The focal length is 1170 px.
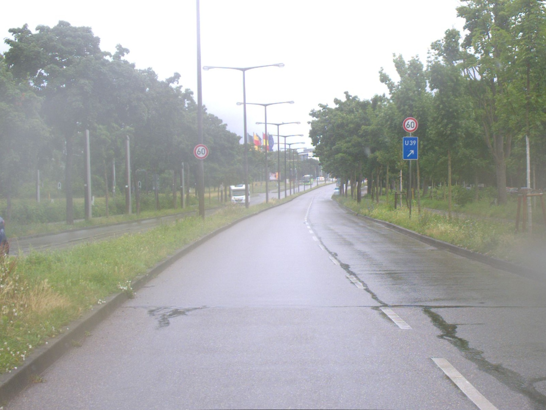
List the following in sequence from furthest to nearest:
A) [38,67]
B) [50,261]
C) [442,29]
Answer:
[38,67] → [442,29] → [50,261]

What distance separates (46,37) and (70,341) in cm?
5346

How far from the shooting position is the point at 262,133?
47.0 m

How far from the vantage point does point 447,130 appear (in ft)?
133

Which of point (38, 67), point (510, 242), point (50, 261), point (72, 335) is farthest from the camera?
point (38, 67)

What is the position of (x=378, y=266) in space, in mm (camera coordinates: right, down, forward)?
(4245, 2461, 47159)

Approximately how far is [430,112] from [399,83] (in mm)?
2255

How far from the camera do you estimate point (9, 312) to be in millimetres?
10505

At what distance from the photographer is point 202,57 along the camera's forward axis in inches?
1840

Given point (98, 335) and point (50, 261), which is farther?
point (50, 261)

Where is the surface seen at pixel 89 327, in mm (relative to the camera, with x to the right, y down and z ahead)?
(-1886, 1248, 12029)

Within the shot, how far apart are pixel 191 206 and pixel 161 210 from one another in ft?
4.02

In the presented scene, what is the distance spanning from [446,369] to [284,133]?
3728 centimetres

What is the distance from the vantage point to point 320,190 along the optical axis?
155ft

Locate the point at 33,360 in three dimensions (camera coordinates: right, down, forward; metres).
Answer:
(-1.96, 1.26, 9.61)

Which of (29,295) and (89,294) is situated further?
(89,294)

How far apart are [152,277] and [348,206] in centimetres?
2853

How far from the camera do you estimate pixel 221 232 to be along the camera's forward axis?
3945 cm

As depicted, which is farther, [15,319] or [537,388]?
[15,319]

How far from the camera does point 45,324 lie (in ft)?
36.9

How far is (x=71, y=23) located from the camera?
206 ft

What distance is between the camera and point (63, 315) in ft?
39.3

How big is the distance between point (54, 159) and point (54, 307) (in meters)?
51.1
